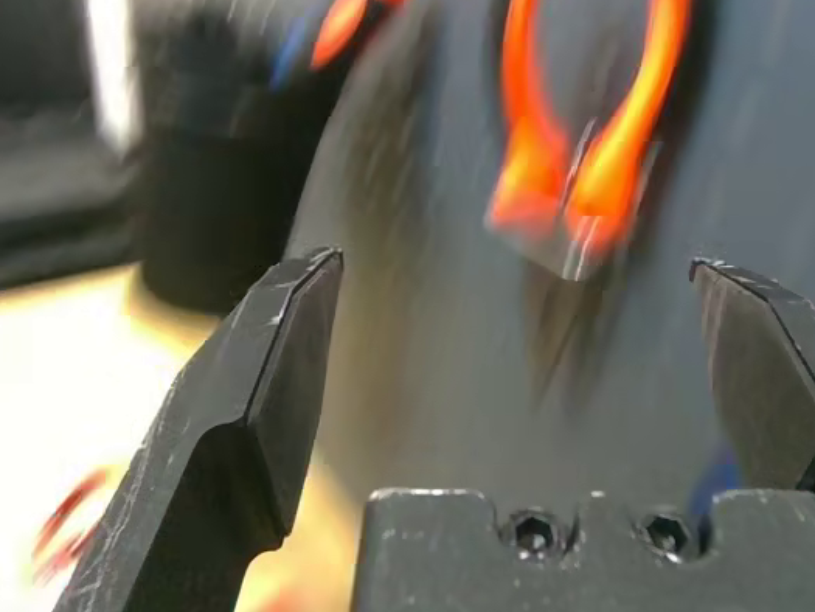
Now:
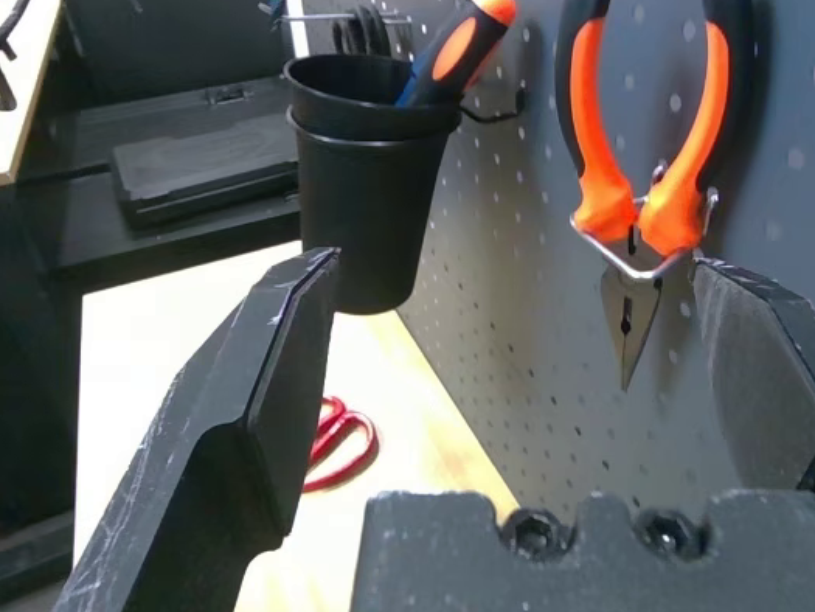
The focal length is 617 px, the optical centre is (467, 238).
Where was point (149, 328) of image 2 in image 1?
out of view
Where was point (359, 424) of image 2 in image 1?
hidden
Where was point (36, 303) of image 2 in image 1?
out of view
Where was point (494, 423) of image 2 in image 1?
[368, 454]
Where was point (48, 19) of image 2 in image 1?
out of view
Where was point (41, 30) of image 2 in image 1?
out of view
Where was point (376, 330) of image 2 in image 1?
hidden
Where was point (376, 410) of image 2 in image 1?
hidden
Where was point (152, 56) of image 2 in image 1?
out of view
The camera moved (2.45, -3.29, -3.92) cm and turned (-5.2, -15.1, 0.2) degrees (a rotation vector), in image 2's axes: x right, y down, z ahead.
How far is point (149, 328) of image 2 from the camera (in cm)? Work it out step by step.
In image 1: out of view, so can't triangulate
Estimated depth ≈ 60.8 cm
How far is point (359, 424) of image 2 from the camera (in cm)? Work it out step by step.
In image 1: hidden, so can't triangulate
Estimated depth ≈ 50.9 cm
